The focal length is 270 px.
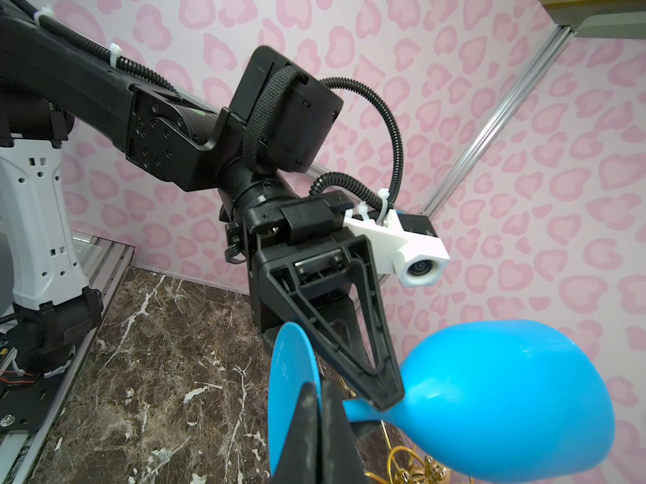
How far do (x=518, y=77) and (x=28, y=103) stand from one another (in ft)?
3.21

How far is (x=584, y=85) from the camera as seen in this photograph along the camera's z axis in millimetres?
636

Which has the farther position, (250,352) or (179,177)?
(250,352)

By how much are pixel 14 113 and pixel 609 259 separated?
0.90m

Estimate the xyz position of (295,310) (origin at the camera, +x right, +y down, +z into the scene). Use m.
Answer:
(-0.013, 0.031, 0.132)

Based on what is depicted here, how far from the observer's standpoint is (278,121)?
0.609ft

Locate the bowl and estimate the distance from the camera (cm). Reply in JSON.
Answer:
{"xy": [510, 398], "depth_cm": 12.6}

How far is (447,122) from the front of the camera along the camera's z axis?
751 millimetres

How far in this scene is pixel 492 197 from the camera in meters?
0.73

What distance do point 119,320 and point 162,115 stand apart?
500 millimetres

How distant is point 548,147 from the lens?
660 mm

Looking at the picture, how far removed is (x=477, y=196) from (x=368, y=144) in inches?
13.18

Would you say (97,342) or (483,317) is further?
(483,317)

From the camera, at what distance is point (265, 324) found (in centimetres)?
16.9

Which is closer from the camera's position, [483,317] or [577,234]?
[577,234]

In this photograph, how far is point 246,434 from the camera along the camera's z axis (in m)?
0.50

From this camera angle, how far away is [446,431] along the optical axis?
4.92 inches

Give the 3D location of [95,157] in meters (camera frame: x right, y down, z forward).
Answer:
(-0.490, -0.171, 0.573)
